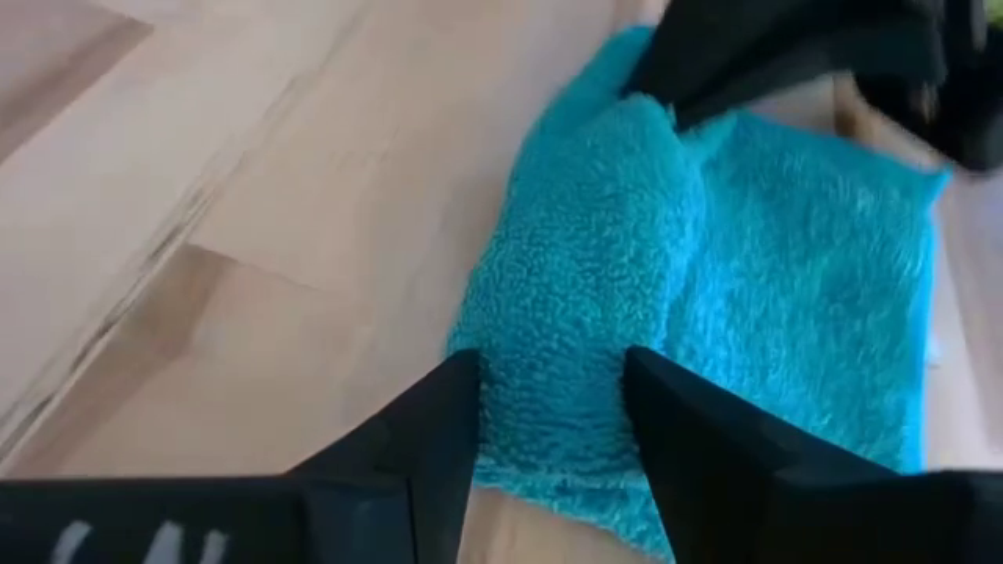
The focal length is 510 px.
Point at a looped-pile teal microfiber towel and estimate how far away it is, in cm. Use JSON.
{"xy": [723, 243], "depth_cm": 15.0}
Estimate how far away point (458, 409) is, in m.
0.082
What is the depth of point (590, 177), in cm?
12.8
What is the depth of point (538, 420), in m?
0.100
